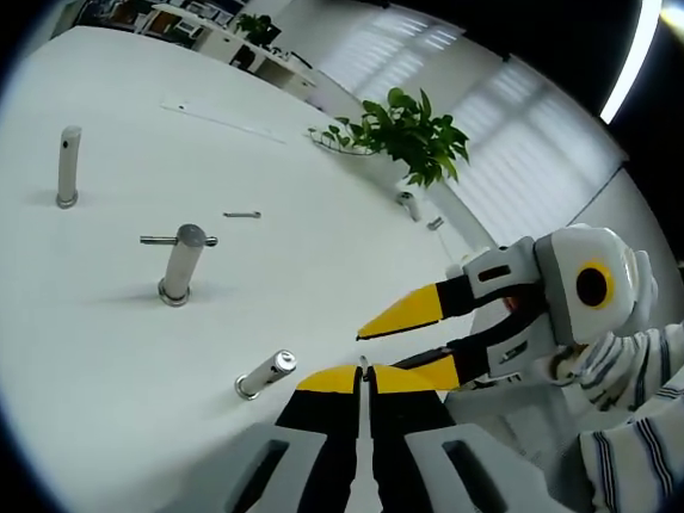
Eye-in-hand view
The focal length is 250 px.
<question>Find the distance between the point at x=552, y=148 and the camera. (in feet)</question>
<answer>~5.4 ft</answer>
<question>What's the camera's distance to the point at x=227, y=217 (feet)?</question>
<answer>~0.8 ft</answer>
<question>depth of the point at x=384, y=79
(in feet)</question>
<answer>~8.6 ft</answer>
<question>Please report the distance between the lens and the point at x=331, y=303. (in feet)</question>
<answer>~0.9 ft</answer>
<question>Give the 3D distance separating the point at x=384, y=79 and the point at x=553, y=179. (in feet)</question>
<answer>~7.6 ft</answer>
